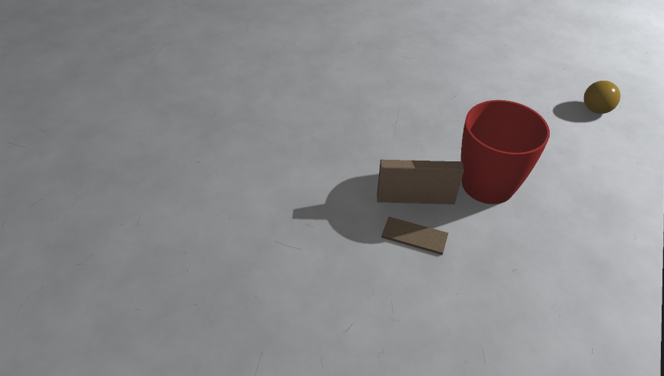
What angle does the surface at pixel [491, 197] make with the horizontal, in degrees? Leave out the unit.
77

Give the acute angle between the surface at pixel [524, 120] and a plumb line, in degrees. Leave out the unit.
4

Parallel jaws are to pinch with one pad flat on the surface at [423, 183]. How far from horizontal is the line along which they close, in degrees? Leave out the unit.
0

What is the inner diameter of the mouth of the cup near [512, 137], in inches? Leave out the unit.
3.2

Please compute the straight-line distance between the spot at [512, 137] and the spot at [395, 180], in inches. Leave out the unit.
5.8

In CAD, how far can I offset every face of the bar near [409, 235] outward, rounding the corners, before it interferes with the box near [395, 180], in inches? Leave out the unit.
0.9

